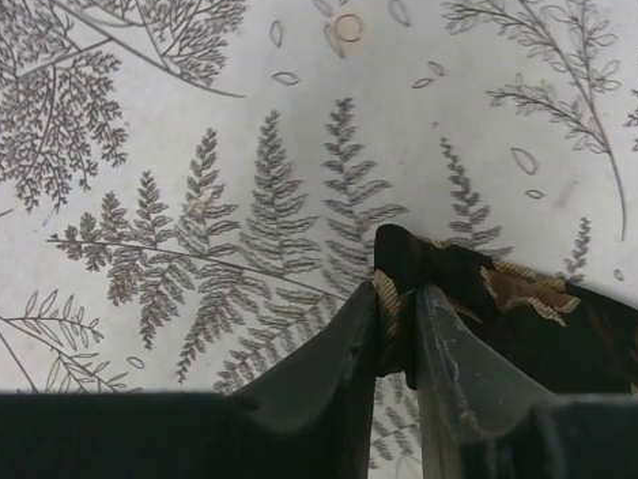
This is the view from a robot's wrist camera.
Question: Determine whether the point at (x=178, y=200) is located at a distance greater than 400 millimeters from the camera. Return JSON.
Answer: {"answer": false}

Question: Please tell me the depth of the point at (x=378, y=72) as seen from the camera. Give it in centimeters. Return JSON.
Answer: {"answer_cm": 15.5}

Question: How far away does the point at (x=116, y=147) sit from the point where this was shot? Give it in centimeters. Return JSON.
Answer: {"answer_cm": 16.8}

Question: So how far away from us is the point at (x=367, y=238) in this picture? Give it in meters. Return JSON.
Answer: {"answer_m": 0.158}

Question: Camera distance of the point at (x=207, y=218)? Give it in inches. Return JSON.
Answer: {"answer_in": 6.5}

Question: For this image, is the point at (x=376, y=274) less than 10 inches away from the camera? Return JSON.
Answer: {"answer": true}

